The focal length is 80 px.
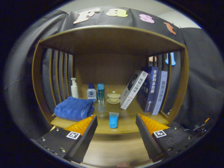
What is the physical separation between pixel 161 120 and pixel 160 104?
0.092 m

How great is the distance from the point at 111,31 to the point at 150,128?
283mm

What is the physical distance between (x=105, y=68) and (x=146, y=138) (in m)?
0.496

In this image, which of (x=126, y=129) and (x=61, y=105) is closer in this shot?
(x=126, y=129)

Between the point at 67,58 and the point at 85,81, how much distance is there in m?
0.230

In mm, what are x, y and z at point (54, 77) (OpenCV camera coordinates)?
(-491, -69, 512)

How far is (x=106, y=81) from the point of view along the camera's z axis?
528 millimetres

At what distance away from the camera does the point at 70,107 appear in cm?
28.6

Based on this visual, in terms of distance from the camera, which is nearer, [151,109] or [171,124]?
[171,124]

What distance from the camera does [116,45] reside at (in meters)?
0.313

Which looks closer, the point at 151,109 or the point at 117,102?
the point at 151,109

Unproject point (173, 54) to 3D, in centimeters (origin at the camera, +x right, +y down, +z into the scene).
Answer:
(63.2, -37.2, 54.3)

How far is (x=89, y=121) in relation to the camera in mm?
115

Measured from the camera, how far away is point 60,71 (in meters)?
0.336

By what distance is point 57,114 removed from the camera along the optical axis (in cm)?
24.8

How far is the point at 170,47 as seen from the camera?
211 mm

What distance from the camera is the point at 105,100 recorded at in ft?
1.716

